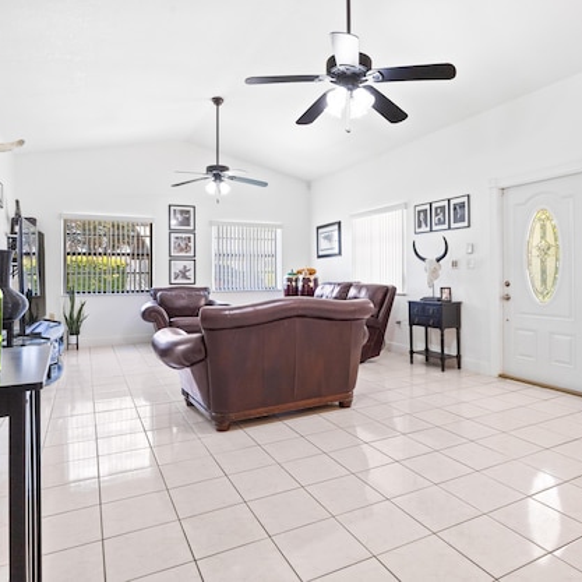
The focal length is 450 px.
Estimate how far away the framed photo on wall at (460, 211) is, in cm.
537.1
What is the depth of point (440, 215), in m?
5.684
